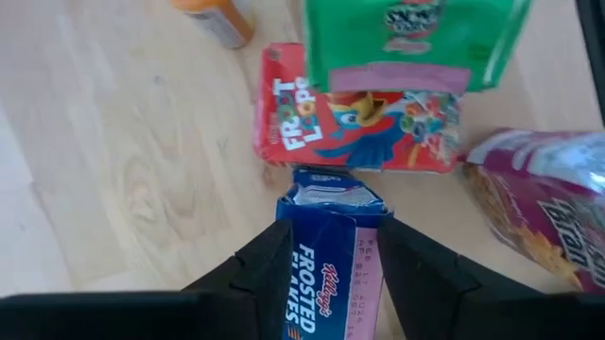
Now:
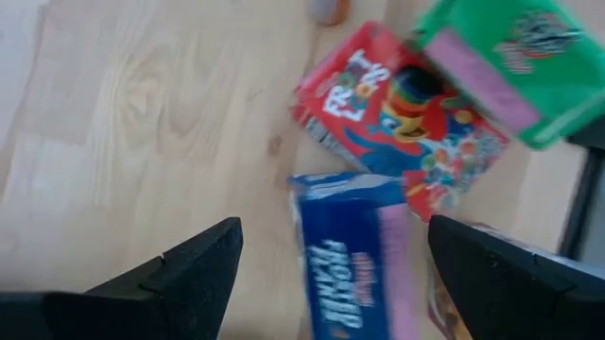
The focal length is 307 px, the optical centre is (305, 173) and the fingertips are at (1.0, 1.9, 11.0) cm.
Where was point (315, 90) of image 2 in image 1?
[268, 140]
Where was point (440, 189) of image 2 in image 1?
[434, 138]
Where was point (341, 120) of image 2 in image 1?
[308, 147]
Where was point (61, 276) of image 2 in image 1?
out of view
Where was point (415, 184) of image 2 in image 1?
[410, 150]
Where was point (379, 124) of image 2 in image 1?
[340, 125]
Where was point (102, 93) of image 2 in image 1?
[113, 220]
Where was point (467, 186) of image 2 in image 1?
[457, 114]
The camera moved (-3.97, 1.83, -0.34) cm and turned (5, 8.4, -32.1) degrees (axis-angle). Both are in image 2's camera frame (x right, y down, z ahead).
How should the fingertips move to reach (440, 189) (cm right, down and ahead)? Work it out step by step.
Match in image 1: (434, 138)
Lens distortion: small
With the camera's turn undone = (434, 138) rotated by (-5, -8.4, 32.1) degrees = (378, 223)
Shift in x = 378 - 440 = -62 px
Pixels from centre = 378 - 305 = 73 px
Depth = (focal length * move right - pixels from centre * move ahead) / shift = (307 * (-3.97) - 73 * (-0.34)) / (-62) = (-1218.79 - (-24.82)) / (-62) = -1193.97 / (-62) = 19.3 cm
Right of the camera = (x - centre x) * depth / focal length = (440 - 305) * 19.3 / 307 = 8.5 cm
Down from the camera = (y - centre y) * depth / focal length = (189 - 173) * 19.3 / 307 = 1.0 cm
Offset = (right, down, depth) - fingertips = (8.5, 1.0, 19.3) - (1.0, 1.9, 11.0) = (7.5, -0.9, 8.3) cm
Is that point where the fingertips would close? no
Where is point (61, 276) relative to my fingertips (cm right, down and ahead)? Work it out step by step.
Match in image 1: out of view, so can't triangulate
Depth by eye ≈ 22.4 cm
Right of the camera ≈ -18.0 cm
Down from the camera ≈ 7.6 cm
Offset = (right, down, depth) - fingertips = (-18.0, 7.6, 22.4) - (1.0, 1.9, 11.0) = (-19.0, 5.7, 11.4) cm
Is that point where the fingertips would close? no
